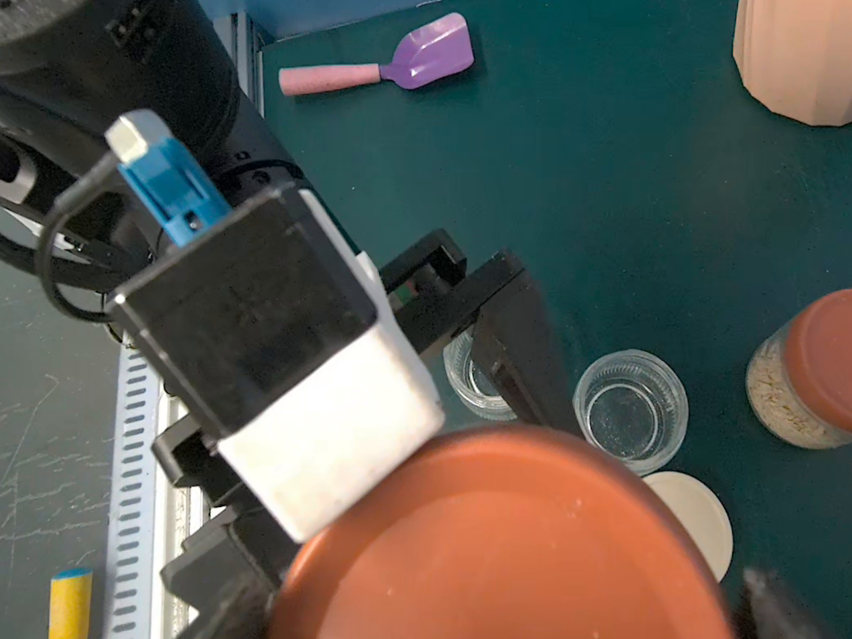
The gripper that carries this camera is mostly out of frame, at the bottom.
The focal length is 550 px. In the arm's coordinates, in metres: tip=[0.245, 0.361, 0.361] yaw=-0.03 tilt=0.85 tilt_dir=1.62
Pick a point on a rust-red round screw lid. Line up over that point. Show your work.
Rust-red round screw lid: at (488, 568)
Going straight down, the gripper lands at: (488, 609)
Gap right in the image: about 0.002 m
Gap up in the image: about 0.006 m
Image right, in the arm's axes = (cos(yaw), sin(yaw)) = (cos(-0.03), sin(-0.03)) = (1.000, -0.030)
Image up, in the arm's axes = (-sin(yaw), cos(yaw)) = (0.030, 1.000)
Move = gap right * image right + gap up * image up = 0.002 * (1.000, -0.030) + 0.006 * (0.030, 1.000) = (0.002, 0.006) m
New position = tip + move = (0.245, 0.361) + (0.002, 0.006) = (0.247, 0.367) m
Length of the move = sqrt(0.002^2 + 0.006^2) = 0.006 m
Lined up before moving (within 0.02 m)? 0.006 < 0.02, so yes
